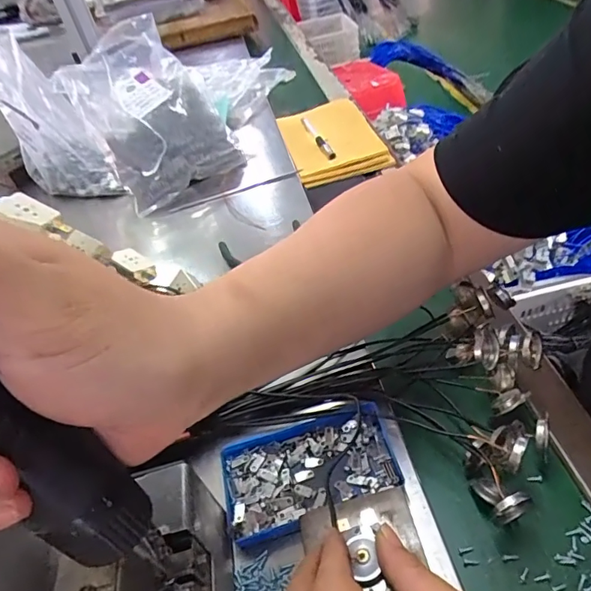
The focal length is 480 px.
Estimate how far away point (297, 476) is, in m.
0.312
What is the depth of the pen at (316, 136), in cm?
69.4
